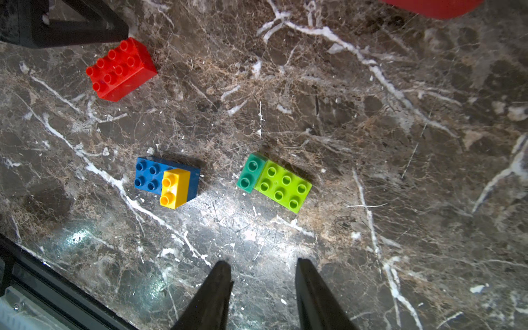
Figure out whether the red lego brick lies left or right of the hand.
Left.
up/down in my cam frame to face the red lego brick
Up.
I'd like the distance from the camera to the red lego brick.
186 millimetres.
